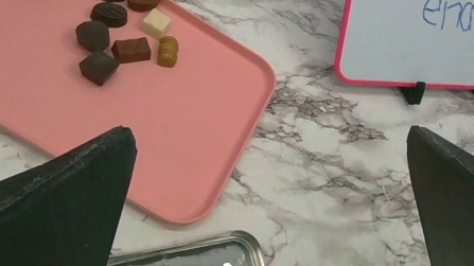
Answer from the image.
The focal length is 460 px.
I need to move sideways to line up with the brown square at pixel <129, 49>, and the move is 15.1 centimeters to the left.
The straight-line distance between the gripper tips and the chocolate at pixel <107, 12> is 37.6 centimeters.
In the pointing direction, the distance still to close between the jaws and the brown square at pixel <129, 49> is 23.5 centimeters.
